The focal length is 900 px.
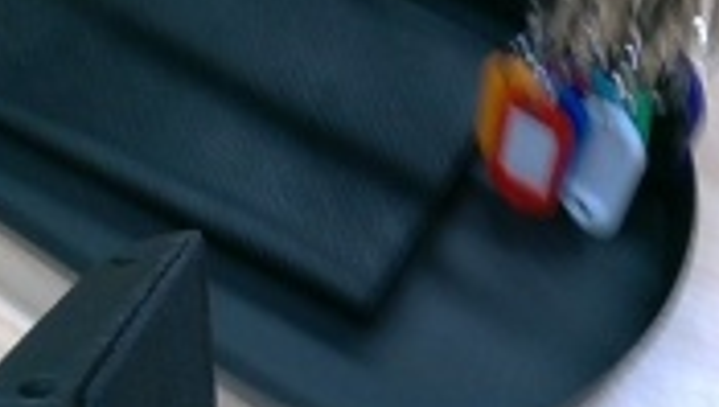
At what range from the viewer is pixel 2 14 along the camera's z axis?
0.314 metres

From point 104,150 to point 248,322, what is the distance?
6.9 centimetres

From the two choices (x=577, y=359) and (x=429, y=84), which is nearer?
(x=577, y=359)

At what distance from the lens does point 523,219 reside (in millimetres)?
270

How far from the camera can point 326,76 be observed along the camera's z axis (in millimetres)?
299

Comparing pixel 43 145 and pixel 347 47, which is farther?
pixel 347 47

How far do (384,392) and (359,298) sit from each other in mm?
27

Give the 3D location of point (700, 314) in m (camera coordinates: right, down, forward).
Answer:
(0.101, 0.033, 0.258)

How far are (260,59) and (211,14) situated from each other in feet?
0.088

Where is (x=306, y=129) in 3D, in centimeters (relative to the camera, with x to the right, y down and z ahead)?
(-1.6, -2.3, 28.7)

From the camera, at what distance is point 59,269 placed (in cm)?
26.6

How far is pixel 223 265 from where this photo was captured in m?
0.263

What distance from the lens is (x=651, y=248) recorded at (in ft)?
0.853

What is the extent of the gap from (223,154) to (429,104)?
0.067 metres

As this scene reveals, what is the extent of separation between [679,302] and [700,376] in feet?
0.077

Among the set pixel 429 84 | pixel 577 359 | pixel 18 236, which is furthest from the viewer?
pixel 429 84

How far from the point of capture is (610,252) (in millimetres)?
263

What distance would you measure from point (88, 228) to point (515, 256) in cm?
12.8

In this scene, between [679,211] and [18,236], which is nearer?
[679,211]

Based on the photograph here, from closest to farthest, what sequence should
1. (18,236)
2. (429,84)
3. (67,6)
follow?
(18,236)
(429,84)
(67,6)

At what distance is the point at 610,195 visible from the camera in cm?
24.4

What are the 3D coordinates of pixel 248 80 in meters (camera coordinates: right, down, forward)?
(-0.036, -0.040, 0.299)

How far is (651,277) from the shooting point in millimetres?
255
